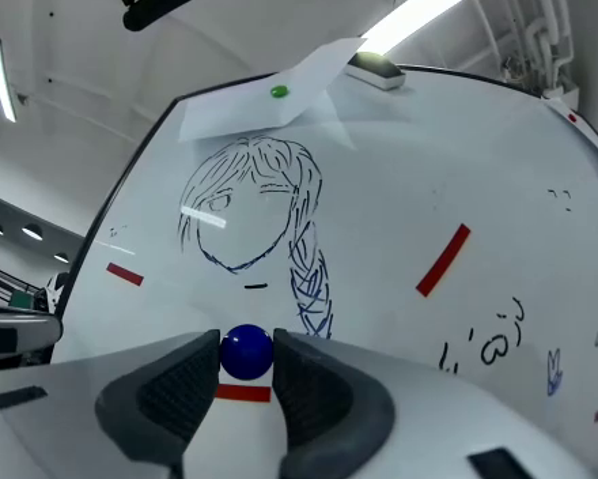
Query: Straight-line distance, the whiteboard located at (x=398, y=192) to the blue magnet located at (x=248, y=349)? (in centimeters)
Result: ~17.9 centimeters
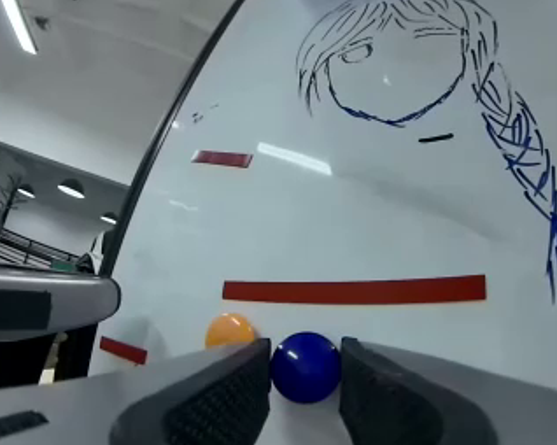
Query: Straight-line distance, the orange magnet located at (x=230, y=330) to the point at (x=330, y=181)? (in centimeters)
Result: ~9.1 centimeters
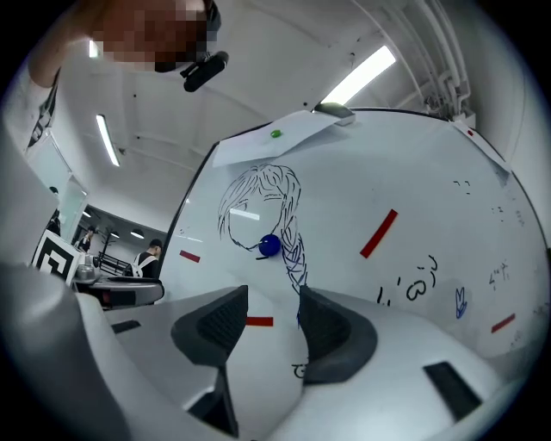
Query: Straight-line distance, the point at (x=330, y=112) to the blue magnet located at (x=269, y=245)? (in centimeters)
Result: ~36.0 centimeters
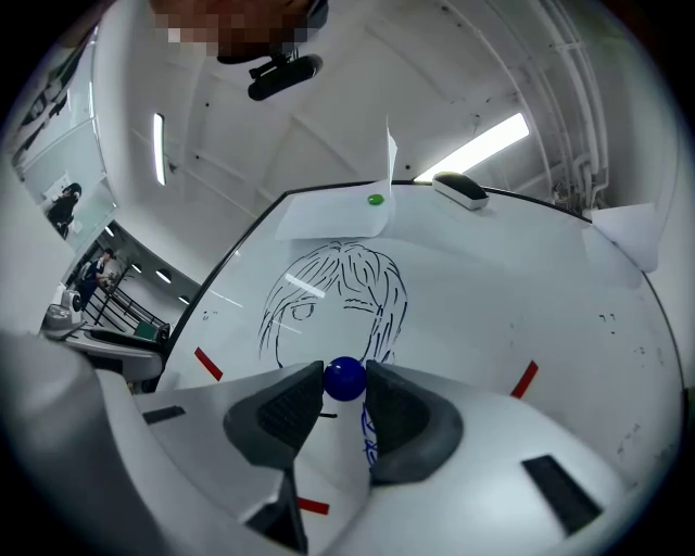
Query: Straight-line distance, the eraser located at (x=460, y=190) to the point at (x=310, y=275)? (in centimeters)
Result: ~29.6 centimeters
